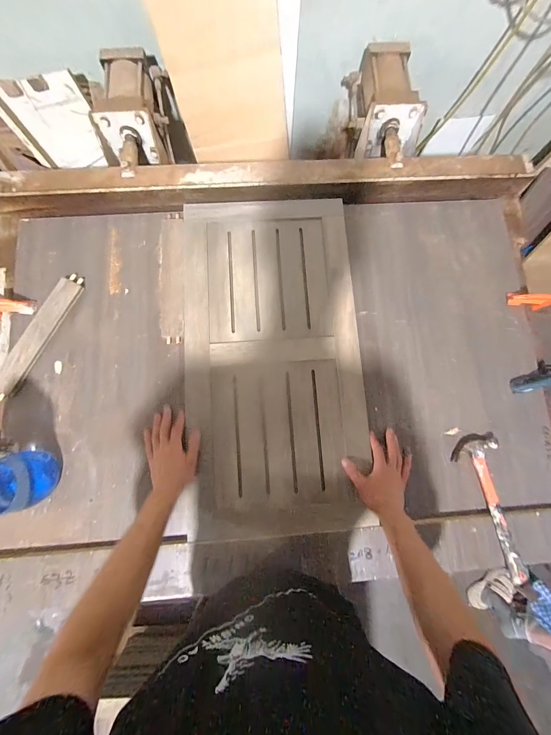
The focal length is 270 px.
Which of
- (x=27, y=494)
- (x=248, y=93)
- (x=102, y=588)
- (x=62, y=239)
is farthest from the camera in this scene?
(x=248, y=93)

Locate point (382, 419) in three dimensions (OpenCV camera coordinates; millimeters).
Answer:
(240, 115, 598)

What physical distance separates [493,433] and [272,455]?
1.650 ft

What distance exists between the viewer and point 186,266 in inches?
24.86

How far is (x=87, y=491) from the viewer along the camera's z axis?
55.4 centimetres

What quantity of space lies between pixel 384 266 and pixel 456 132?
0.75 m

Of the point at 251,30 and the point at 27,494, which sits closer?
the point at 27,494

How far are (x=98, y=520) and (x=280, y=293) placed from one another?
2.023ft

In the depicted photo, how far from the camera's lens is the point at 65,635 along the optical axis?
31.5 centimetres

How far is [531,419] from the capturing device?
0.61 metres

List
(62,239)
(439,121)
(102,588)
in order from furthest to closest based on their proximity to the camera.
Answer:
(439,121)
(62,239)
(102,588)

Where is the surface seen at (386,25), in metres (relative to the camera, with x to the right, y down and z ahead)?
(0.284, -0.873, 0.683)

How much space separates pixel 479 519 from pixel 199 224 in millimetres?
898

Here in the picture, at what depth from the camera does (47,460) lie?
542 millimetres

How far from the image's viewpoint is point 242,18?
2.089ft

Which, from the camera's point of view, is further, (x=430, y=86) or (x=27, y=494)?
(x=430, y=86)

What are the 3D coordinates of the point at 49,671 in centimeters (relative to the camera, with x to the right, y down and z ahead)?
(-24.6, 33.1, 29.2)

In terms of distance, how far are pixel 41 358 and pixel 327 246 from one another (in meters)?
0.70

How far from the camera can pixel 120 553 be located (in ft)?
1.32

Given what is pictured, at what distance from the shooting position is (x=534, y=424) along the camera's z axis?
2.000ft

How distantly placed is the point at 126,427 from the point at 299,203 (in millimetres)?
653

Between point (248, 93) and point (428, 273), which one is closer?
point (428, 273)

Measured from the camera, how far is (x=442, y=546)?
20.99 inches
